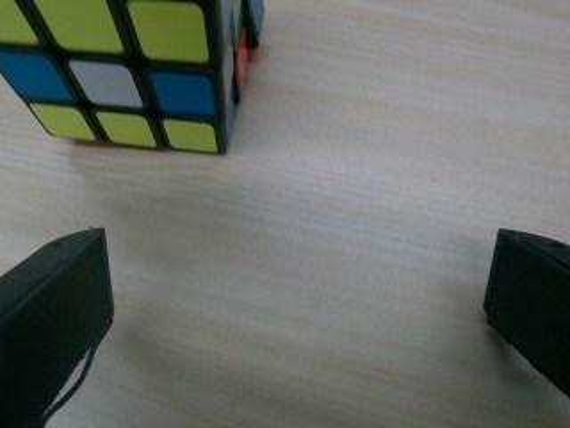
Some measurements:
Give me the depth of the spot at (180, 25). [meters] 0.075
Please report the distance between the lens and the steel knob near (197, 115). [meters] no steel knob in view
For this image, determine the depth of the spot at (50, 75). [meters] 0.091
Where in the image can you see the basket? not in view
